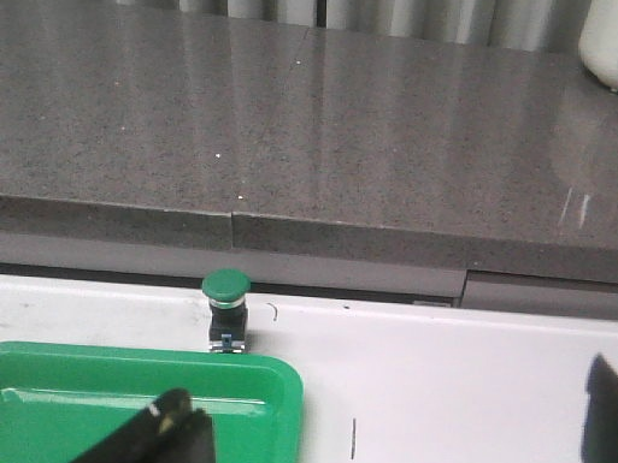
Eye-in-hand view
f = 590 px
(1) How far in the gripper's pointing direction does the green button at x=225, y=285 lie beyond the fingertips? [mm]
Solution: 349 millimetres
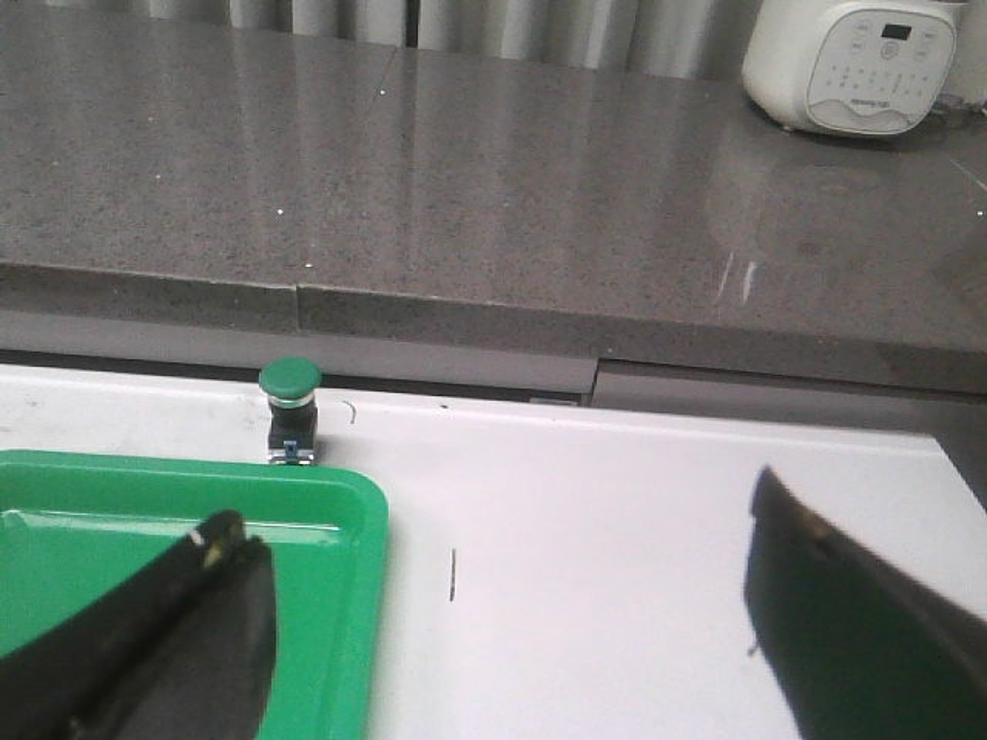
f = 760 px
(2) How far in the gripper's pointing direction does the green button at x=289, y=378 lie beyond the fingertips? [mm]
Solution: 348 millimetres
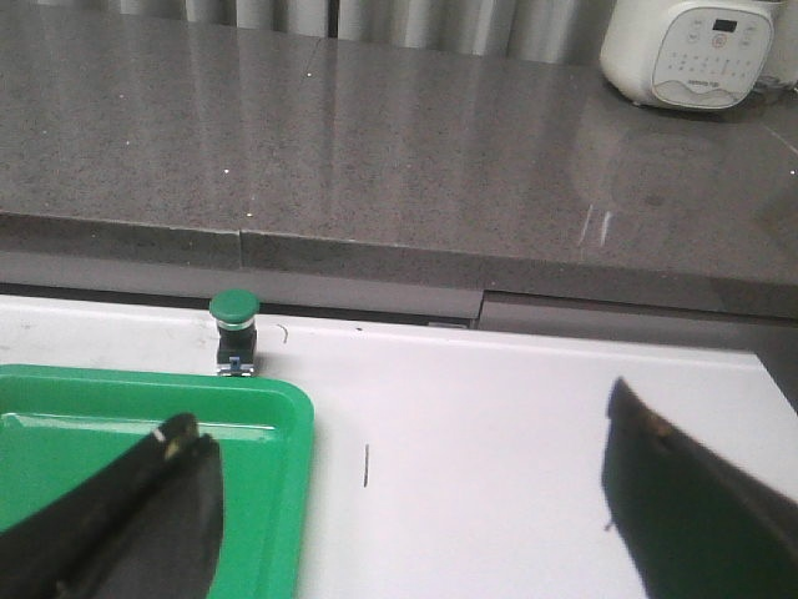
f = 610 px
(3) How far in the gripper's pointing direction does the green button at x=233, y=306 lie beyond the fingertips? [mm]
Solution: 349 millimetres
